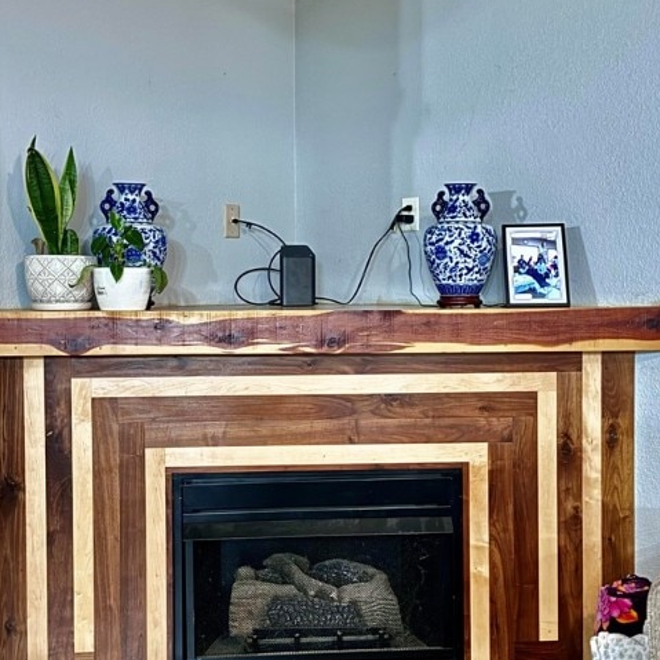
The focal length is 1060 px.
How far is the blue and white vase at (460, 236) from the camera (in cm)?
273.8
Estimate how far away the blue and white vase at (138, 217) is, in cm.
270.5
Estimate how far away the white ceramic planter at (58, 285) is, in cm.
253.9
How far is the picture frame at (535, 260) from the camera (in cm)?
275.0
